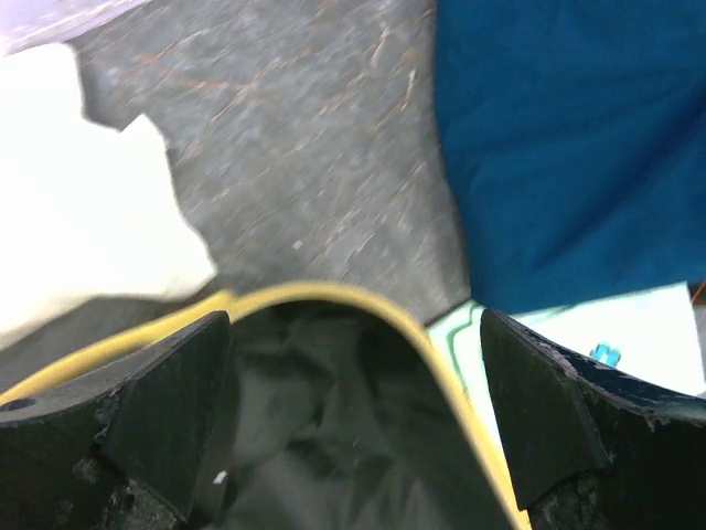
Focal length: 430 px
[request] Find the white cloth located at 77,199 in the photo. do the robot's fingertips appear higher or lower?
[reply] lower
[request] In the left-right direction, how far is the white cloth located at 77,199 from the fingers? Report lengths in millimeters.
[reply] left 191
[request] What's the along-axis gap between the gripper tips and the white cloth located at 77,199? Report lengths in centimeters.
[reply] 14
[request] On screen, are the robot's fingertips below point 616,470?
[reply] no
